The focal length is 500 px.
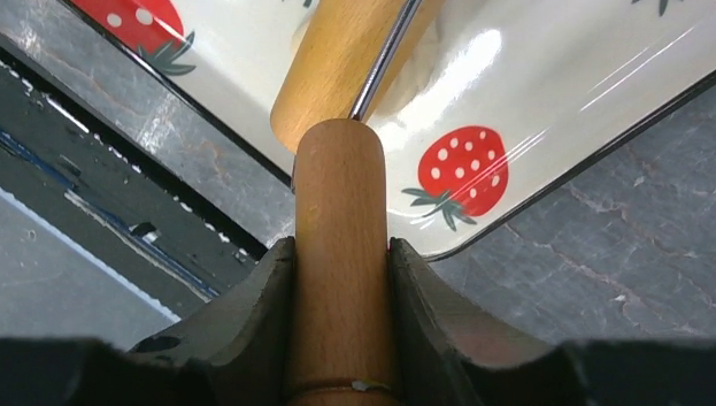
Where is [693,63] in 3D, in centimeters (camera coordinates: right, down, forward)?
(13.7, -5.7, 20.2)

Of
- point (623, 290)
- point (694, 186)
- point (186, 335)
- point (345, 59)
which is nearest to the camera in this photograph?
point (186, 335)

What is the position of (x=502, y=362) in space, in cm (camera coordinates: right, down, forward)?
(1.2, 1.3, 4.1)

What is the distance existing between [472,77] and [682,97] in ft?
0.286

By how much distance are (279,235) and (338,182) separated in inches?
8.07

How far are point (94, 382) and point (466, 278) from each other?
0.952 ft

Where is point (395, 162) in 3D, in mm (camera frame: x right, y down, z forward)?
(20, -22, 270)

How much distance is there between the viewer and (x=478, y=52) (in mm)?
223

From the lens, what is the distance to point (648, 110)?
0.714ft

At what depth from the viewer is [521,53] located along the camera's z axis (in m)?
0.219

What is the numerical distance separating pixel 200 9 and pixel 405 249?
0.606ft

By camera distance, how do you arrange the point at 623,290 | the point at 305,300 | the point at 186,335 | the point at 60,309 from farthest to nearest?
the point at 60,309
the point at 623,290
the point at 305,300
the point at 186,335

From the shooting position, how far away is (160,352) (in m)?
0.067

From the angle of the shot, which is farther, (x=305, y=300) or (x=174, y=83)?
(x=174, y=83)

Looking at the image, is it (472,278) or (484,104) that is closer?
(484,104)

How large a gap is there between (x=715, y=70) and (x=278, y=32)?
0.630 feet

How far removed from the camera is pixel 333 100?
18.9 cm

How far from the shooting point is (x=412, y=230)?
0.293 m

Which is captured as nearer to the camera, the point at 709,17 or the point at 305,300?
the point at 305,300

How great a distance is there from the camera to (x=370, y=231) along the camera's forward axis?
128mm

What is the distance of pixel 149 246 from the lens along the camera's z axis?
0.372 metres

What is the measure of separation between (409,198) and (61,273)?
325mm

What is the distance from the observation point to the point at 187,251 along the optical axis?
36.5 cm
